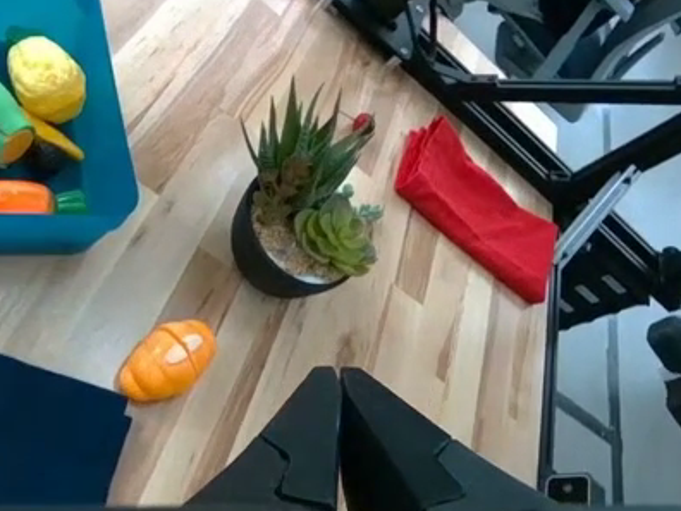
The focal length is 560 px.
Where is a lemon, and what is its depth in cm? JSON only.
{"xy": [45, 71], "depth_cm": 35.5}
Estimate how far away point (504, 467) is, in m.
0.535
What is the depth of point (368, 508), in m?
0.081
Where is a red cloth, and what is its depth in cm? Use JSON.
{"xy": [508, 240], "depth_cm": 66.2}
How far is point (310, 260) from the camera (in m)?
0.407
